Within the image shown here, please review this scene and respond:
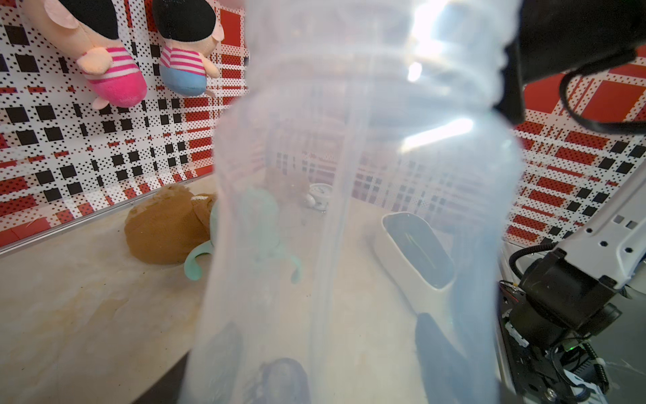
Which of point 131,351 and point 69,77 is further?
point 69,77

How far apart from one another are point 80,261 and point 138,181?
24.1cm

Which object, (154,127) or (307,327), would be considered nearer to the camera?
(307,327)

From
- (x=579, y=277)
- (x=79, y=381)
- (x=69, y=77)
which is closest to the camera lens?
(x=79, y=381)

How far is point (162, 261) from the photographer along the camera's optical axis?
0.359 meters

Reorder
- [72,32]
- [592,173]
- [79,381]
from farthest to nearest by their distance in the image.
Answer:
[592,173] > [72,32] > [79,381]

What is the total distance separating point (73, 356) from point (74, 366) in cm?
1.4

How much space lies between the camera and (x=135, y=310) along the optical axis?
30.7 centimetres

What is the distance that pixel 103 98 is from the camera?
0.363 m

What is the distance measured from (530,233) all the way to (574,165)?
18.1cm

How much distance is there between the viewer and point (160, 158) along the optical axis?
570 millimetres

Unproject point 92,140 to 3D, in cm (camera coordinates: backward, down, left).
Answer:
(-44.3, -10.8, 45.8)

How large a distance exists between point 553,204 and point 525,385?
0.445 meters

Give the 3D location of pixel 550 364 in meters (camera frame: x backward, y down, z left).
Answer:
(-0.326, 0.222, -0.323)

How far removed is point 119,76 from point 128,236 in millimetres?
231

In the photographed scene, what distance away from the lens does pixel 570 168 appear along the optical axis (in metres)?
0.514

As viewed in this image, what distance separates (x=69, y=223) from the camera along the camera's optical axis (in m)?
0.433

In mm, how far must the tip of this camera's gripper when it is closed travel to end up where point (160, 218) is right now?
353

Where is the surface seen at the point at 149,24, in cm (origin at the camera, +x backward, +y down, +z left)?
(-45.4, -32.9, 35.4)

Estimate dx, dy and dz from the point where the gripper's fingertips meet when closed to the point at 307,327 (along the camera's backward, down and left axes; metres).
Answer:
(-0.027, 0.014, 0.010)

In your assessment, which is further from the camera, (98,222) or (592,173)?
(592,173)

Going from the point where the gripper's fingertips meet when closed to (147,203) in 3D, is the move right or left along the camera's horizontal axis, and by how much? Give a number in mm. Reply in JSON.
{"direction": "left", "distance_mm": 278}

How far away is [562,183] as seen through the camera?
0.531 m

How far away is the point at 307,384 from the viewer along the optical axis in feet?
0.199

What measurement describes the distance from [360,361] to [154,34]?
64.7 cm

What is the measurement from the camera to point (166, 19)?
1.374 feet

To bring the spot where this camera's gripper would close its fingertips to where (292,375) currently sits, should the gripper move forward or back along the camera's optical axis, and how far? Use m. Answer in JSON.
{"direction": "back", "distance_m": 0.031}
